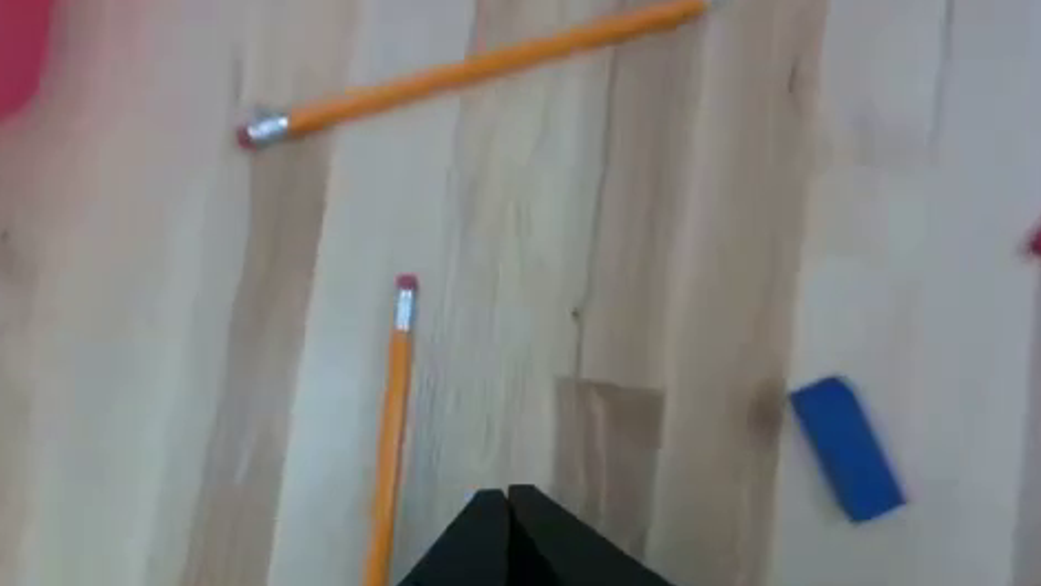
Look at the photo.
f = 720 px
Input: length the blue eraser please
Tell me briefly.
Output: Estimated 50 mm.
Input: What gripper opening do I need for the blue eraser? Answer in a sentence.
Output: My estimate is 21 mm.
Input: Estimate how far the pencil located at 279,124 lies from the blue eraser located at 829,410 in the physical scene. Tell me briefly.
Output: 220 mm or so.
